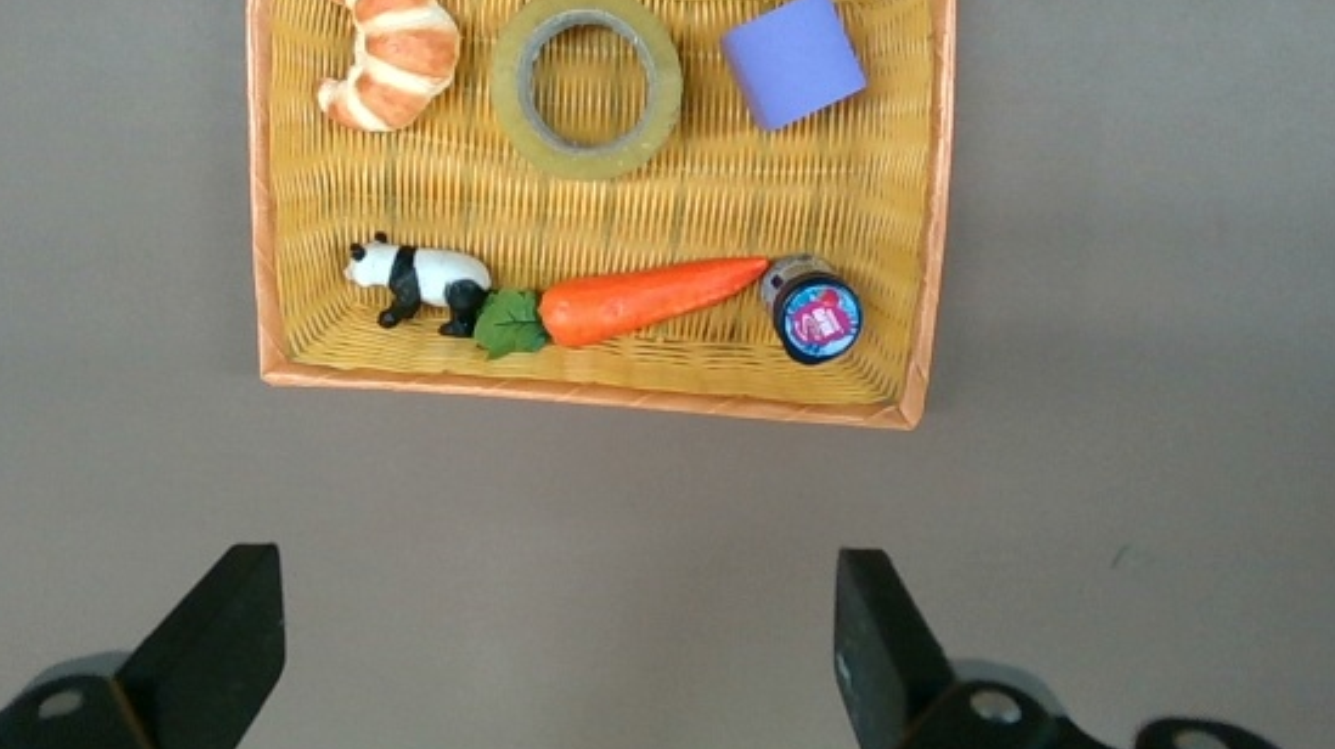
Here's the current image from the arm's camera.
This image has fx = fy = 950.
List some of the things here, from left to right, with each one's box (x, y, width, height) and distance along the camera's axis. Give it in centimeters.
panda figurine: [345, 233, 146, 105], 57.6 cm
orange carrot: [540, 255, 228, 93], 57.7 cm

